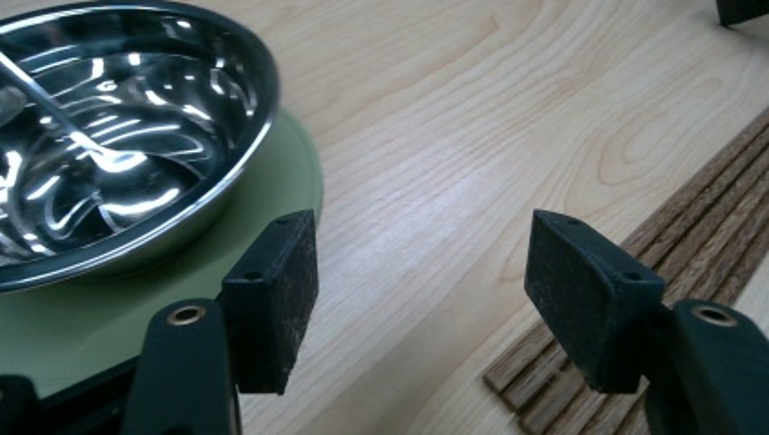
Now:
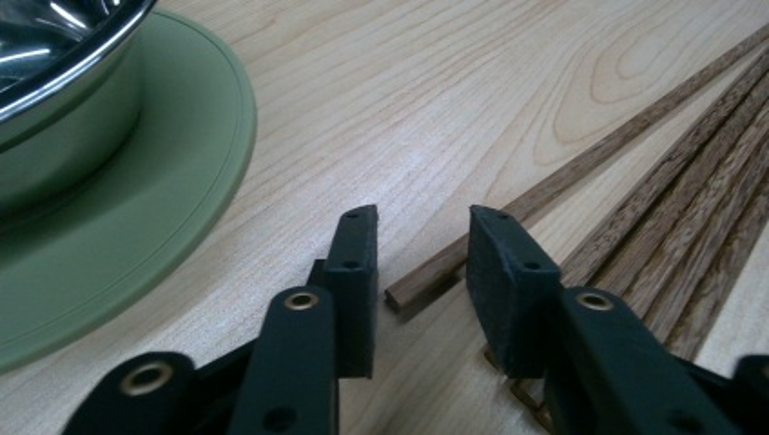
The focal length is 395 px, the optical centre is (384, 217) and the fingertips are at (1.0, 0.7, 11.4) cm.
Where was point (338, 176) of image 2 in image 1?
[386, 241]
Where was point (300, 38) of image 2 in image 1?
[357, 116]
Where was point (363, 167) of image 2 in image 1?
[407, 234]
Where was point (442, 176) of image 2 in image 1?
[470, 244]
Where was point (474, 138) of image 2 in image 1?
[498, 212]
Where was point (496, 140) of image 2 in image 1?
[515, 214]
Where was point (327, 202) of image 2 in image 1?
[377, 262]
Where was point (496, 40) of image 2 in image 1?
[520, 123]
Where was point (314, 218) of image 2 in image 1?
[367, 276]
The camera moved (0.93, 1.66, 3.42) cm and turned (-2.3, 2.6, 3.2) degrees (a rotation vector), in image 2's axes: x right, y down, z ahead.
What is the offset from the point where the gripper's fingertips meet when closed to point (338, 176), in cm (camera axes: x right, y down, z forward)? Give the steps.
Match in image 1: (386, 241)
Lens distortion: small
With the camera's turn undone = (386, 241) rotated by (2.3, -2.6, -3.2) degrees = (369, 225)
Parallax in y = 225 - 176 = 49 px
Pixels from centre = 225 - 217 = 8 px
Depth = (focal length * move down - pixels from centre * move ahead) / parallax = (395 * 1.66 - 8 * 3.42) / 49 = (655.7 - 27.36) / 49 = 628.34 / 49 = 12.8 cm
Right of the camera = (x - centre x) * depth / focal length = (338 - 384) * 12.8 / 395 = -1.5 cm
Down from the camera = (y - centre y) * depth / focal length = (176 - 217) * 12.8 / 395 = -1.3 cm
Offset = (right, down, depth) - fingertips = (-1.5, -1.3, 12.8) - (1.0, 0.7, 11.4) = (-2.5, -2.0, 1.4) cm
Between the fingers? no
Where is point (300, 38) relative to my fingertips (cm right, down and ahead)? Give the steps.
Match in image 1: (357, 116)
Lens distortion: small
With the camera's turn undone = (357, 116) rotated by (2.3, -2.6, -3.2) degrees = (332, 101)
Parallax in y = 101 - 38 = 63 px
Pixels from centre = 101 - 217 = -116 px
Depth = (focal length * move down - pixels from centre * move ahead) / parallax = (395 * 1.66 - (-116) * 3.42) / 63 = (655.7 - (-396.72)) / 63 = 1052.42 / 63 = 16.7 cm
Right of the camera = (x - centre x) * depth / focal length = (300 - 384) * 16.7 / 395 = -3.6 cm
Down from the camera = (y - centre y) * depth / focal length = (38 - 217) * 16.7 / 395 = -7.6 cm
Offset = (right, down, depth) - fingertips = (-3.6, -7.6, 16.7) - (1.0, 0.7, 11.4) = (-4.6, -8.3, 5.3) cm
Between the fingers? no
